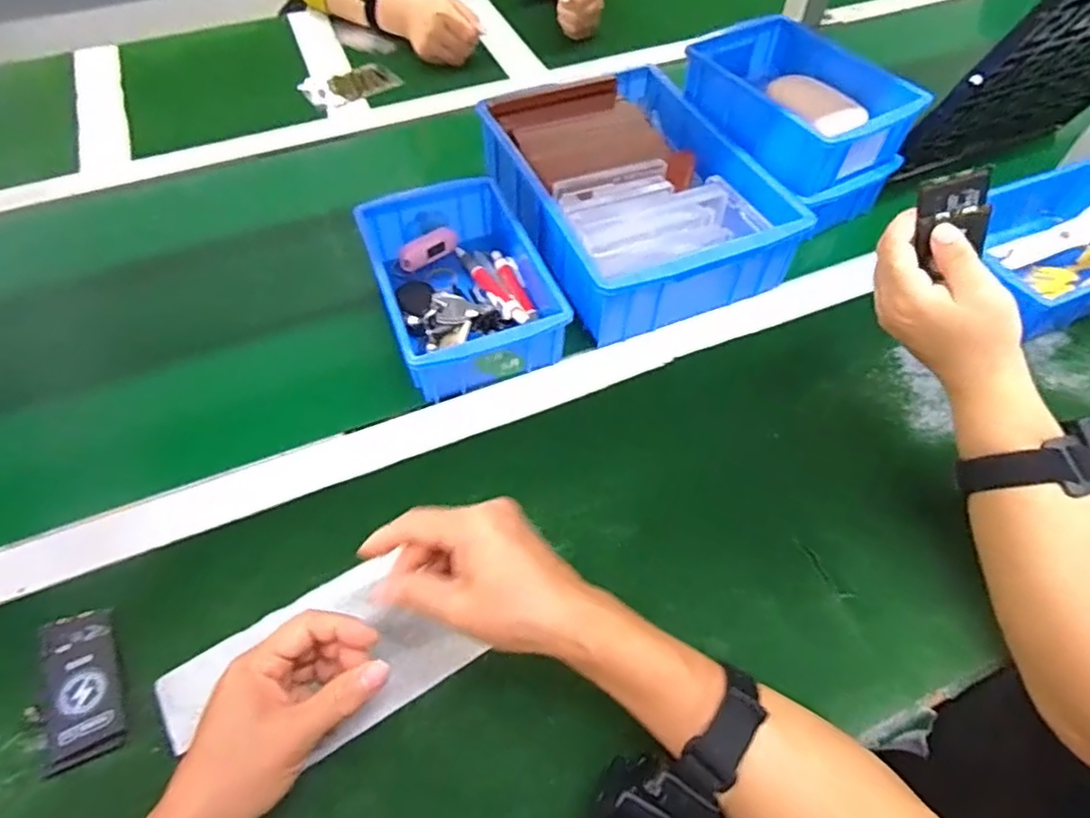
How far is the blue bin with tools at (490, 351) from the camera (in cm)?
57.3
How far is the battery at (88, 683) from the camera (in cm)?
39.0
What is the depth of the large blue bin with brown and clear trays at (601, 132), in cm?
60.4
